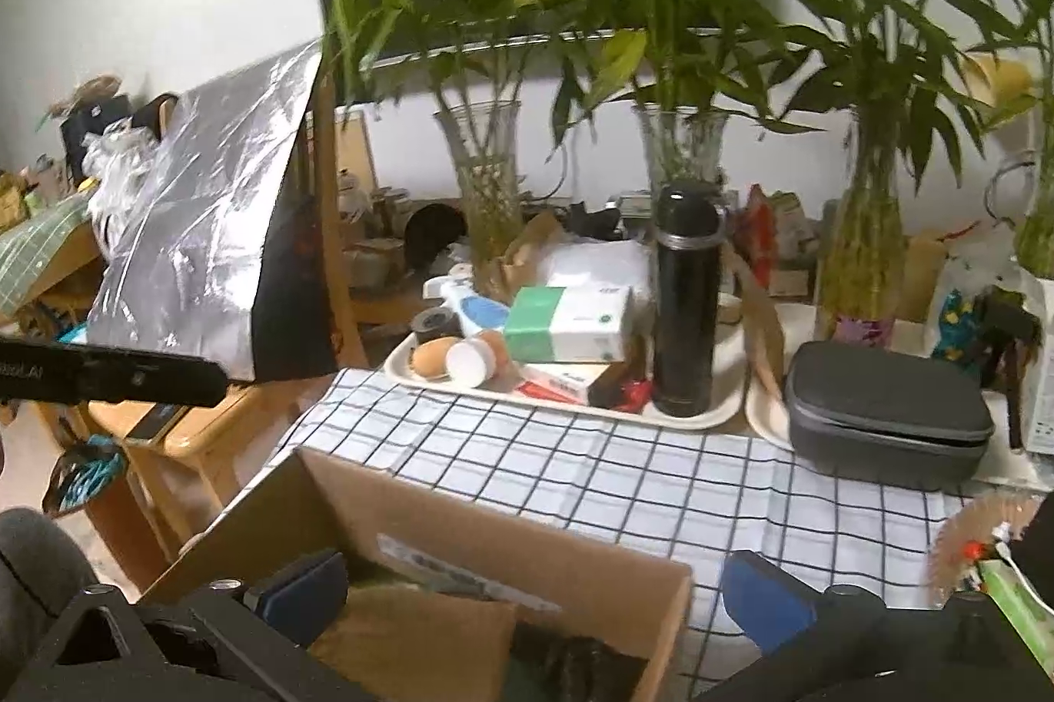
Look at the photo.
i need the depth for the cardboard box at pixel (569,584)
The cardboard box at pixel (569,584) sits 29.3 centimetres from the camera.
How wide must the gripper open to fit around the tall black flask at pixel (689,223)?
A grasp on the tall black flask at pixel (689,223) requires a jaw opening of about 5.8 centimetres.
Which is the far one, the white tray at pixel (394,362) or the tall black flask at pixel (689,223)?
From the camera's viewpoint, the farther of the white tray at pixel (394,362) and the tall black flask at pixel (689,223) is the white tray.
